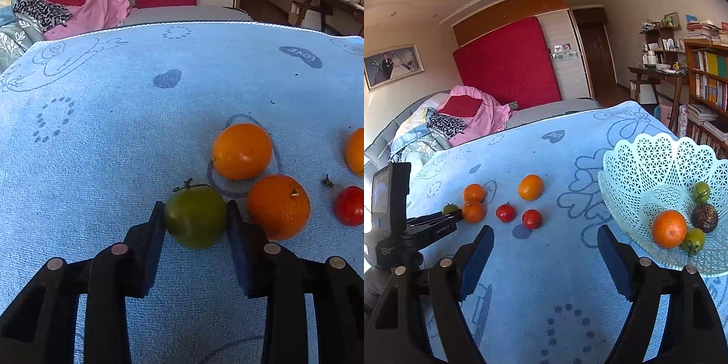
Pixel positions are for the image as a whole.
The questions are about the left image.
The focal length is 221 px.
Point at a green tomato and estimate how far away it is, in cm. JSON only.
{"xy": [195, 217], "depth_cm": 10.1}
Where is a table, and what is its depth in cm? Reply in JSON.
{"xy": [91, 165], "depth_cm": 15.3}
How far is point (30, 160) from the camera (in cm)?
15.3
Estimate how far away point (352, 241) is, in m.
0.116
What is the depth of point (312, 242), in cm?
11.9
